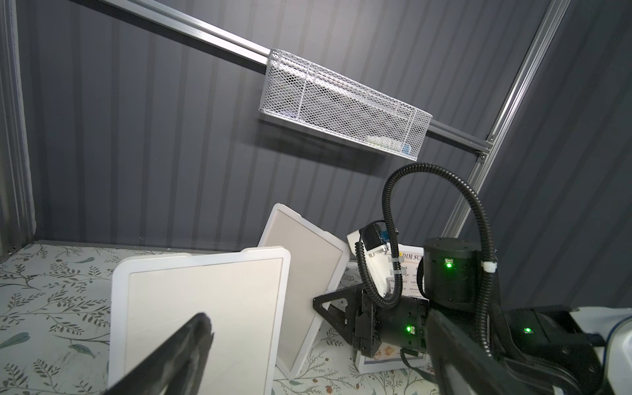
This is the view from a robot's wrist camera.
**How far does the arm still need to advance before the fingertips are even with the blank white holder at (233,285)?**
10.6 centimeters

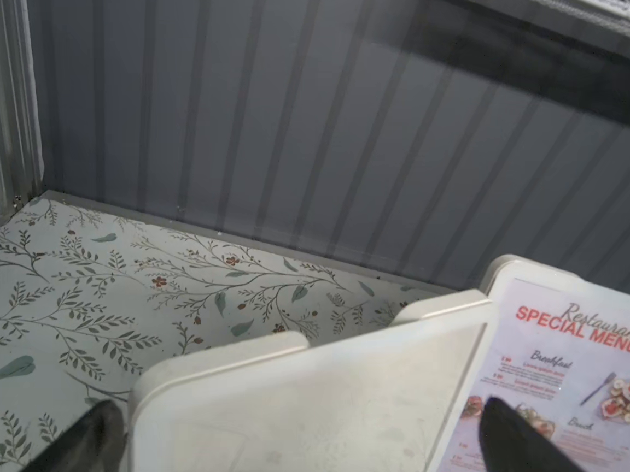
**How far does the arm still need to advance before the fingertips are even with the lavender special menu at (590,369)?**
9.4 centimeters

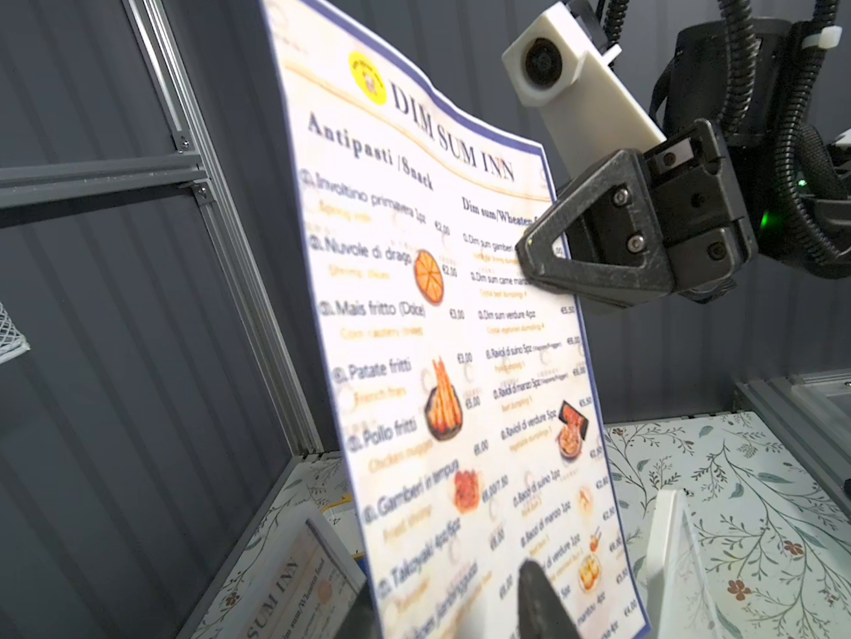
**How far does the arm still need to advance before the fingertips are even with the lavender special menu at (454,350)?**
4.9 centimeters

